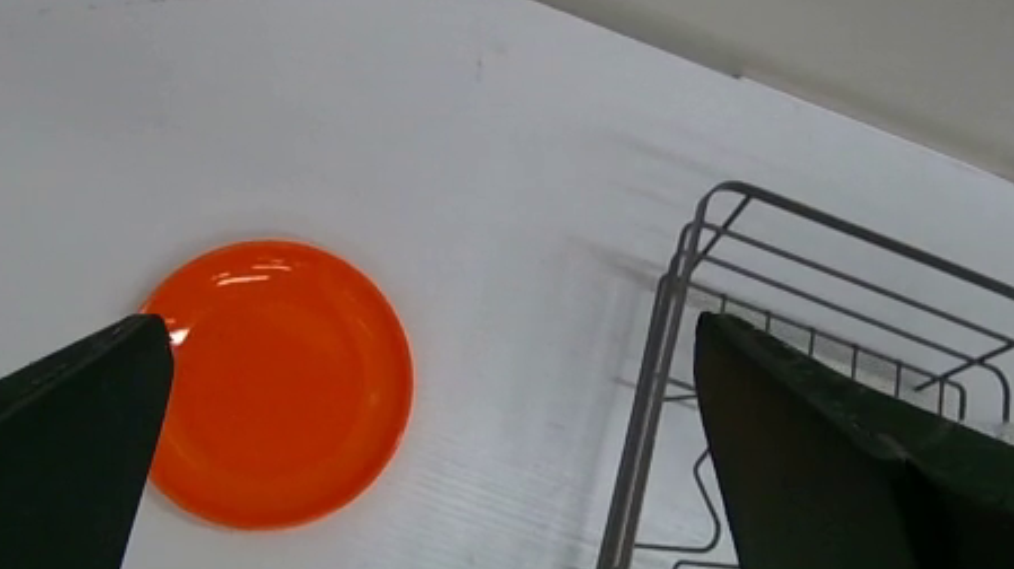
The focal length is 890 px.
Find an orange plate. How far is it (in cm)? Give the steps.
Location: (285, 421)
Edge pixels: (274, 240), (286, 524)
Size in pixels = sqrt((286 - 274)**2 + (524 - 240)**2) = 284 px
Real size ~ 15.2 cm
Depth = focal length * real size / size in pixels = 890 * 15.2 / 284 = 47.6 cm
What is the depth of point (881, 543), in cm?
8.2
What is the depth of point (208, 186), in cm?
50.4
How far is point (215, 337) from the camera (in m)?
0.47
